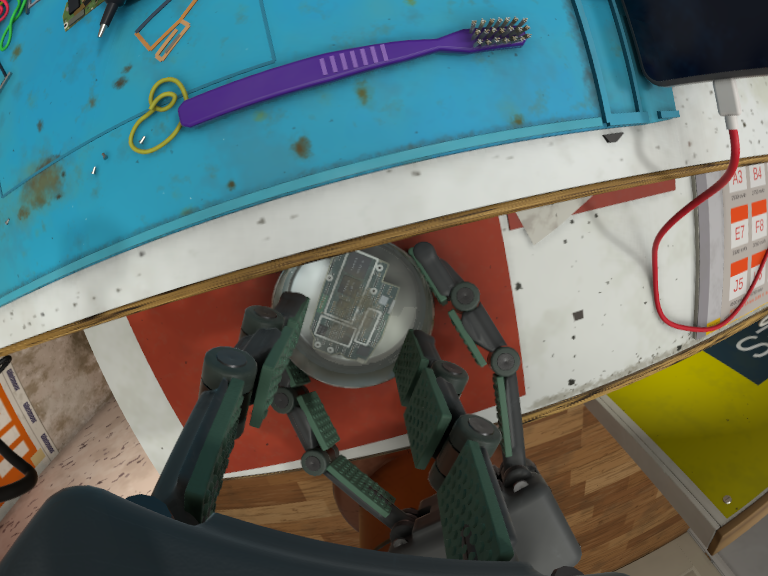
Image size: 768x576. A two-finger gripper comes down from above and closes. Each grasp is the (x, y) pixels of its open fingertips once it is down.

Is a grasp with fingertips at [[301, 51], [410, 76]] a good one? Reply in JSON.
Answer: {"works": false, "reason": "slips"}

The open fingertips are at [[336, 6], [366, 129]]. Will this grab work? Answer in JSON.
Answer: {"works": true}

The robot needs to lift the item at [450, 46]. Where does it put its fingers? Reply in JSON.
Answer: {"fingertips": [[342, 26], [363, 104]]}

